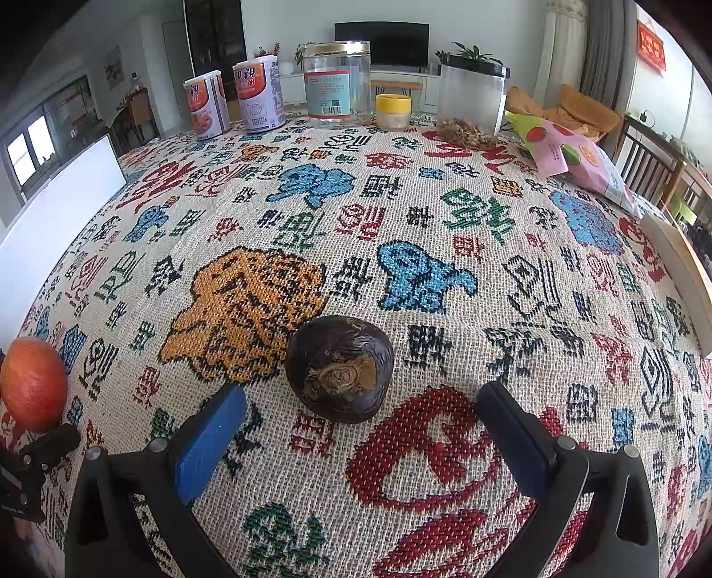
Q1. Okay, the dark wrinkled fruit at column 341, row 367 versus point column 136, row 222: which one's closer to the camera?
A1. dark wrinkled fruit at column 341, row 367

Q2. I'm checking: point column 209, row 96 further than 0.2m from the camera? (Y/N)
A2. Y.

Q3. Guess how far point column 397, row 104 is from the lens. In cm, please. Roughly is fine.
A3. 27

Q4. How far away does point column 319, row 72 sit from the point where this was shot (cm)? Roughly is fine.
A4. 24

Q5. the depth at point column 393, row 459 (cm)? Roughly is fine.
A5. 9

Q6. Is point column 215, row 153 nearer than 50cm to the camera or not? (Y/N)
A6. Y.

